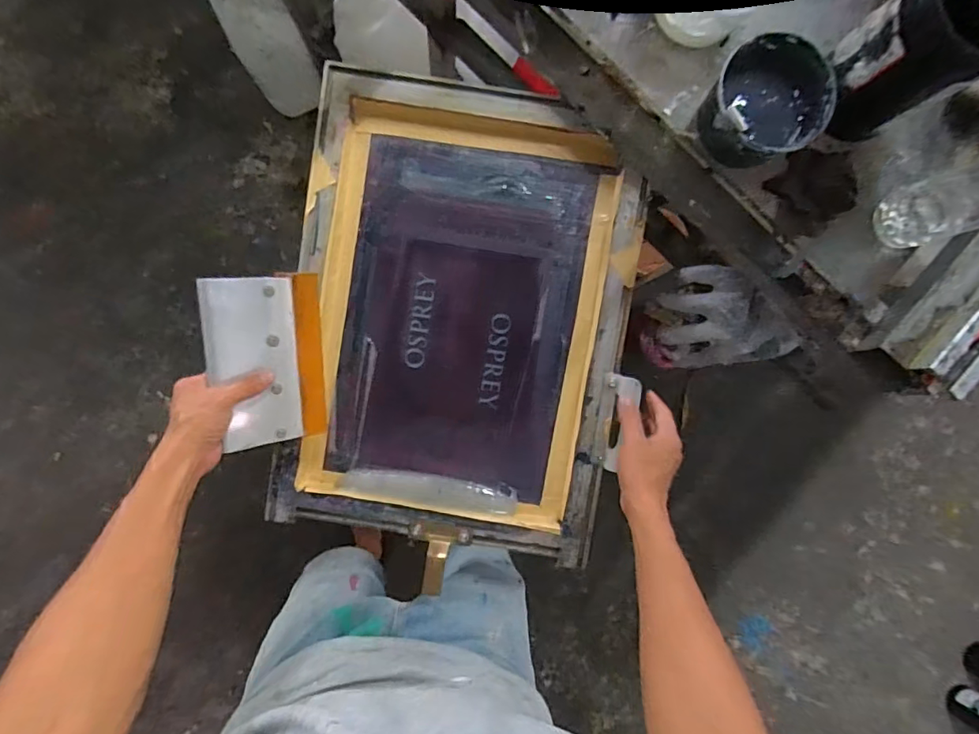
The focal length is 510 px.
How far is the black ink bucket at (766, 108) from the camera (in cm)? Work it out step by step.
Edges: (700, 105), (836, 105)
Physical size: about 14.0 cm
Apparent size = 836 - 700 = 136 px
Depth = focal length * physical size / apparent size = 510 * 14.0 / 136 = 52.5 cm
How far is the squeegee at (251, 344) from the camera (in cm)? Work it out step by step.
Edges: (260, 276), (260, 447)
Physical size: about 19.8 cm
Apparent size = 447 - 276 = 171 px
Depth = focal length * physical size / apparent size = 510 * 19.8 / 171 = 59.1 cm
